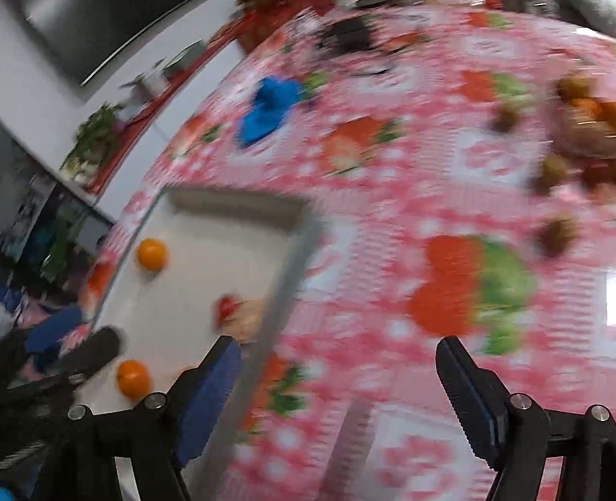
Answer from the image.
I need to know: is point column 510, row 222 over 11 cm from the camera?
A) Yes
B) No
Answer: A
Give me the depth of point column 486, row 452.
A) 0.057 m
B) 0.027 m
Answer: A
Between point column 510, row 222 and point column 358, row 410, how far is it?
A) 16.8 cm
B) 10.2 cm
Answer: A
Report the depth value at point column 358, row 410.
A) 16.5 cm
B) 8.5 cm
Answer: A
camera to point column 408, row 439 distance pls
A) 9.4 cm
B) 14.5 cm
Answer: B
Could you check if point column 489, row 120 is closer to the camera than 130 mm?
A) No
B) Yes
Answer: A
